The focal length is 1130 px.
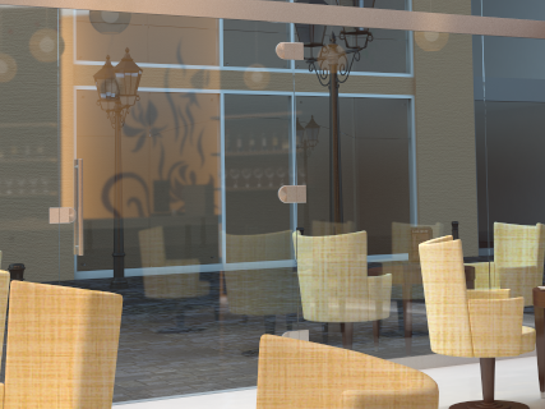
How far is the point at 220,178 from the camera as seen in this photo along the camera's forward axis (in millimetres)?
7678

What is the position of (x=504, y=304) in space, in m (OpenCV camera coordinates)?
(1.32, 0.57, 6.40)

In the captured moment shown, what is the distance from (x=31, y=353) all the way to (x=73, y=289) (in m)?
0.26

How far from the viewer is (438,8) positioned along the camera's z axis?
8.44 m

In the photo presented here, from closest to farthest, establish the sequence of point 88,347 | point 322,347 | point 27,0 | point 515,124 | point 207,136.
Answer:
point 322,347 → point 88,347 → point 27,0 → point 207,136 → point 515,124

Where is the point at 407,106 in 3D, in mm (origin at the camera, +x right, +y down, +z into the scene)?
(1001, -721, 8315)

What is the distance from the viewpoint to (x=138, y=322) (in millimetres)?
7442

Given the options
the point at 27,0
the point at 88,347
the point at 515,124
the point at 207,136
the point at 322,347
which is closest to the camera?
the point at 322,347

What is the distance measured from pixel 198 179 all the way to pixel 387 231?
150 cm

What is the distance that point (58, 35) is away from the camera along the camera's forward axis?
7.22 meters

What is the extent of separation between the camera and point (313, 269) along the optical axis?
7974mm

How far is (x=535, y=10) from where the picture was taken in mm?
8827

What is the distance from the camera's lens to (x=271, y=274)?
784 cm

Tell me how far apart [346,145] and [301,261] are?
35.0 inches

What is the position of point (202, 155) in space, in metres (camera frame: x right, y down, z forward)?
(-0.46, -0.33, 7.62)

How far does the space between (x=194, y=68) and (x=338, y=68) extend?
110cm

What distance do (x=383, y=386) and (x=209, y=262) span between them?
5.67 metres

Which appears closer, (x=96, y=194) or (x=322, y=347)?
(x=322, y=347)

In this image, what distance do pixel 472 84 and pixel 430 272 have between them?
2445 mm

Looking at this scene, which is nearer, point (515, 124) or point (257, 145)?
point (257, 145)

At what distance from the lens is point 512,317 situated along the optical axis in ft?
21.0

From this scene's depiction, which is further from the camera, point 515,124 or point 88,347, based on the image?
point 515,124

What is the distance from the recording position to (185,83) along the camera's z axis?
24.9 feet
